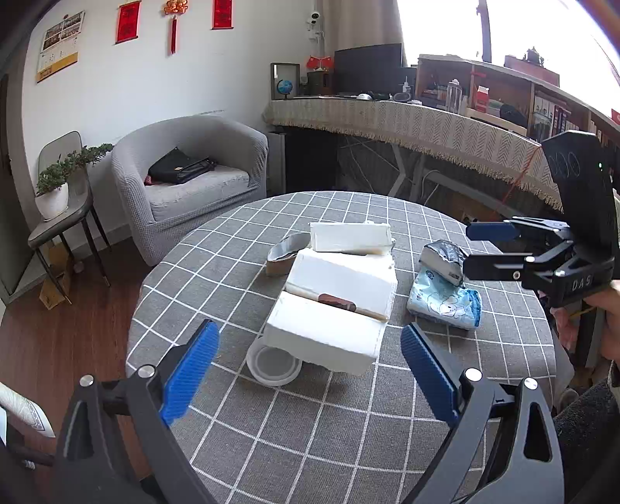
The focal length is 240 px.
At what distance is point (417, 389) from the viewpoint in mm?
142

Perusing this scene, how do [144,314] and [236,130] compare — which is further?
[236,130]

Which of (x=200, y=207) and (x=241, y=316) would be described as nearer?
(x=241, y=316)

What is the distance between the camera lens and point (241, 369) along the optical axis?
0.157 metres

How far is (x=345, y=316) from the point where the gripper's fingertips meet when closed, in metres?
0.031

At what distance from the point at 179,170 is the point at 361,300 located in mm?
1113

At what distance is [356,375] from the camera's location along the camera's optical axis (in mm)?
155

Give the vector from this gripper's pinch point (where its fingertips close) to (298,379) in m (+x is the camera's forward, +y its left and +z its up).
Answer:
(0.023, 0.007, -0.052)

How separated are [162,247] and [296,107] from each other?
3.517ft

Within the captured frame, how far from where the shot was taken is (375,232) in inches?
8.18

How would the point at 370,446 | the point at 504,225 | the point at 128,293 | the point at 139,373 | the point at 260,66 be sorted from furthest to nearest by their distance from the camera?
the point at 260,66, the point at 128,293, the point at 504,225, the point at 370,446, the point at 139,373

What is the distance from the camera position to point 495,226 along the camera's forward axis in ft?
0.587

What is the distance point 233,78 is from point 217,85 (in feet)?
0.409

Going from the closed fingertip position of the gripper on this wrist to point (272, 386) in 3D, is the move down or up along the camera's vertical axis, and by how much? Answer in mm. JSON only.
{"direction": "down", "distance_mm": 56}

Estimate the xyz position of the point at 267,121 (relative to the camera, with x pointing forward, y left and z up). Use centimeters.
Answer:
(148.3, 28.6, 95.9)

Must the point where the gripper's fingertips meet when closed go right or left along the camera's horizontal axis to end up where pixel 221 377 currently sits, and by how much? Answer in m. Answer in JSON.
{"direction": "left", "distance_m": 0.064}

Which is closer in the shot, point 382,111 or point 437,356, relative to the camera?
point 437,356

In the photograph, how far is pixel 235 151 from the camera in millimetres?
1046

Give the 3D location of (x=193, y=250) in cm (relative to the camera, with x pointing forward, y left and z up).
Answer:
(26.8, 14.1, 0.8)

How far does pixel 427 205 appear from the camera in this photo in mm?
1117

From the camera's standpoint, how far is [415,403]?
132 millimetres

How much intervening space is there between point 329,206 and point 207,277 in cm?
22.4

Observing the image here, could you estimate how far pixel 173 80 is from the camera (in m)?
0.957

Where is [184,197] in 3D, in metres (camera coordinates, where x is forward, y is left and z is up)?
(0.848, 0.500, 0.237)

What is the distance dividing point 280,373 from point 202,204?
0.926 m

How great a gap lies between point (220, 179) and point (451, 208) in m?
1.109

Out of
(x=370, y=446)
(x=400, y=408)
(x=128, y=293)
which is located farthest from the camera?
(x=128, y=293)
